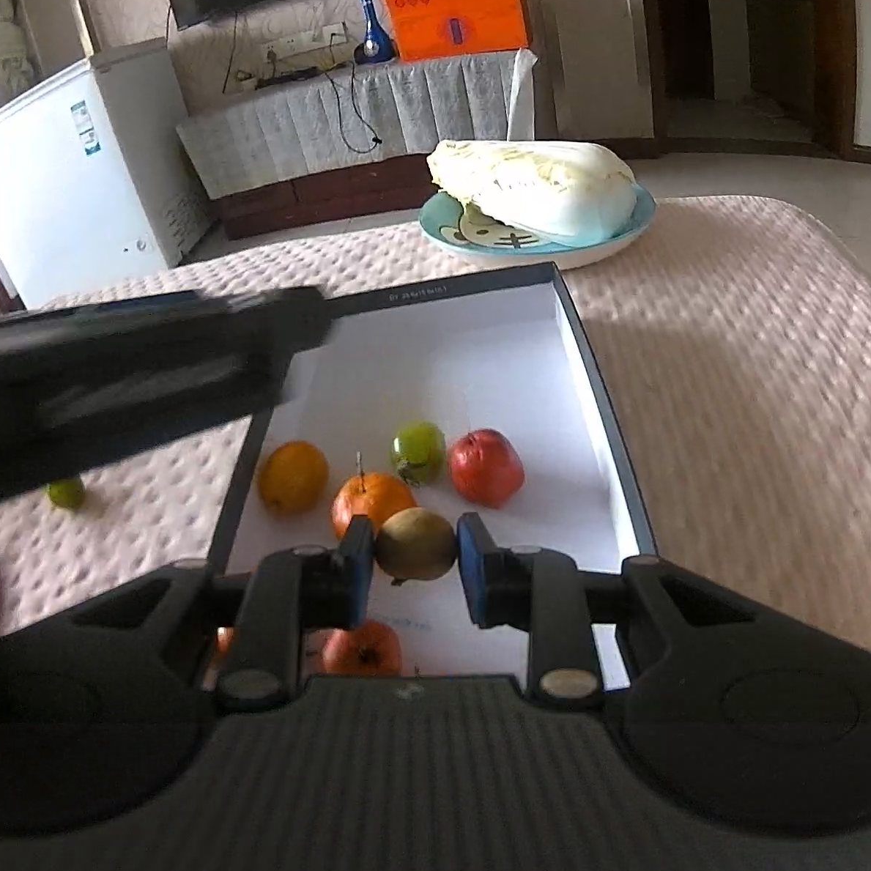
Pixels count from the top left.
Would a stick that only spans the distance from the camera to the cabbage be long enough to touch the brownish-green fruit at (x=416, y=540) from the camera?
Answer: yes
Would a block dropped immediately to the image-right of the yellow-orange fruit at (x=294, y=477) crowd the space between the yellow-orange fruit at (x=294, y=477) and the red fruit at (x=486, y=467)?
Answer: yes
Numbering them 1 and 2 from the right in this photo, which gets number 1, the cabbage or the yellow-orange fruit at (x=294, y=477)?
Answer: the cabbage
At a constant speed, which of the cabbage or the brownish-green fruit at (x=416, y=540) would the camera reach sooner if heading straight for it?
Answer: the brownish-green fruit
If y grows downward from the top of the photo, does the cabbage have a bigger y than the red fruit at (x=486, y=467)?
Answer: no
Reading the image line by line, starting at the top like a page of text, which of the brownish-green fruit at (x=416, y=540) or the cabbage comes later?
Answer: the brownish-green fruit
